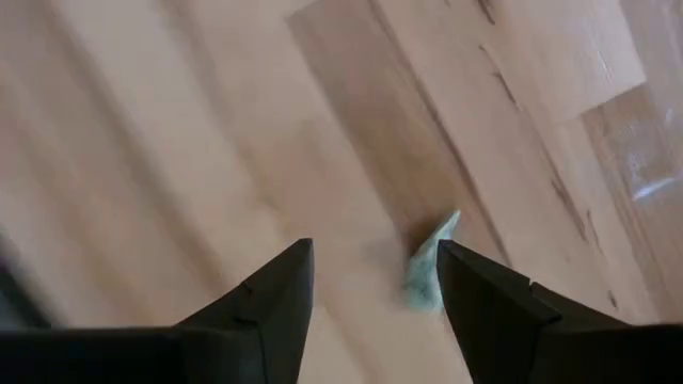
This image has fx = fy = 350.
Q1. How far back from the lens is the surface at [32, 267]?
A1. The surface at [32, 267] sits about 0.179m away.

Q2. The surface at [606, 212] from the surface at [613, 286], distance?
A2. Around 0.039m, point to point.

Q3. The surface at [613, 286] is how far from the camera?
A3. Maybe 0.174m.

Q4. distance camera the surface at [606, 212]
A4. Estimated at 0.167m.

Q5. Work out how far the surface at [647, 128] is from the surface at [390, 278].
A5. ~0.140m

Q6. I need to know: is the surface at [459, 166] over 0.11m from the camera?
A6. Yes.

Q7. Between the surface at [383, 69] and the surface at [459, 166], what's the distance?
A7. Approximately 0.058m.

